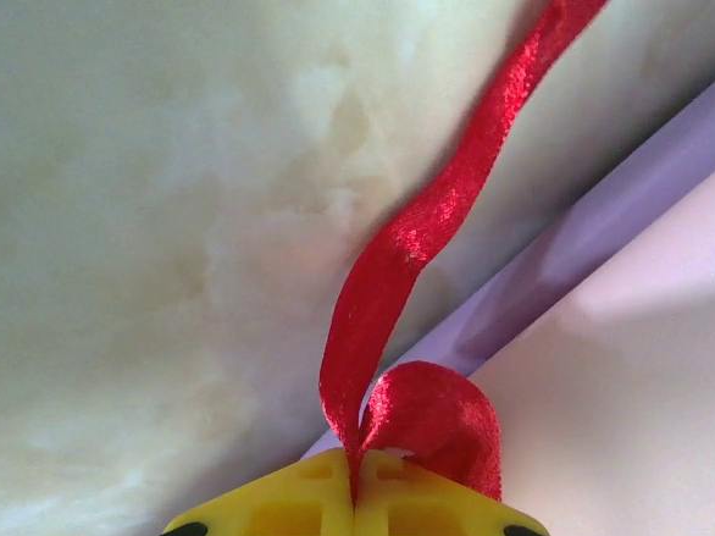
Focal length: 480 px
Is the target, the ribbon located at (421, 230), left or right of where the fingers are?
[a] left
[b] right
b
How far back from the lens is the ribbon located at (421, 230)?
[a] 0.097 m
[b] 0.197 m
a
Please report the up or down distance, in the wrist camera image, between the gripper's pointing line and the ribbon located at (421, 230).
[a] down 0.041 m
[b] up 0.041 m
b
